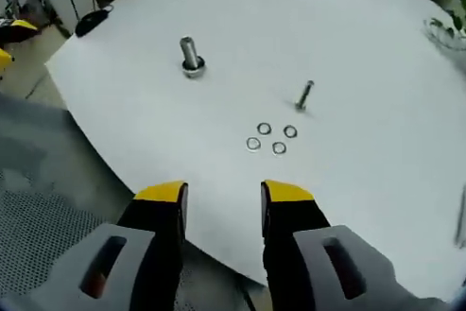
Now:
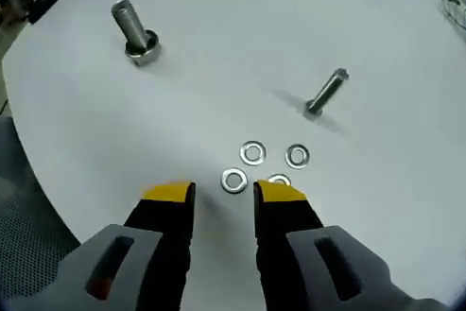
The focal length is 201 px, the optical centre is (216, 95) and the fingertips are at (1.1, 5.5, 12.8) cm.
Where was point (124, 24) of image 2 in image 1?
[186, 52]
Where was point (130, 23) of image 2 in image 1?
[190, 51]
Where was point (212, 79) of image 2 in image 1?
[238, 88]
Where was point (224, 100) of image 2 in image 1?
[245, 100]
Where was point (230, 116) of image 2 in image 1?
[248, 110]
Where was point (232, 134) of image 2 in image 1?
[249, 120]
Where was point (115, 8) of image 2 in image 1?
[182, 42]
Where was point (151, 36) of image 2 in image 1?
[200, 60]
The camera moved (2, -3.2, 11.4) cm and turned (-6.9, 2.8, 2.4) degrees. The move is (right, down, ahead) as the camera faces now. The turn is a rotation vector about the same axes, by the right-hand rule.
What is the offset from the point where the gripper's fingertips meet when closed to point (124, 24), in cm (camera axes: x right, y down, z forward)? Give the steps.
Same point in image 1: (186, 52)
Lens distortion: too large to triangulate
Depth by eye: about 14.7 cm
Right of the camera: about -7.7 cm
Down from the camera: about -5.9 cm
From the fingertips = (right, down, depth) - fingertips = (-7.7, -5.9, 14.7) - (1.1, 5.5, 12.8) = (-8.8, -11.4, 1.9) cm
Between the fingers? no
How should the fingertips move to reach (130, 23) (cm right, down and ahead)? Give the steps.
Same point in image 1: (190, 51)
Lens distortion: too large to triangulate
Depth by eye: about 15.0 cm
Right of the camera: about -7.2 cm
Down from the camera: about -6.1 cm
From the fingertips = (right, down, depth) - fingertips = (-7.2, -6.1, 15.0) - (1.1, 5.5, 12.8) = (-8.3, -11.6, 2.2) cm
Between the fingers? no
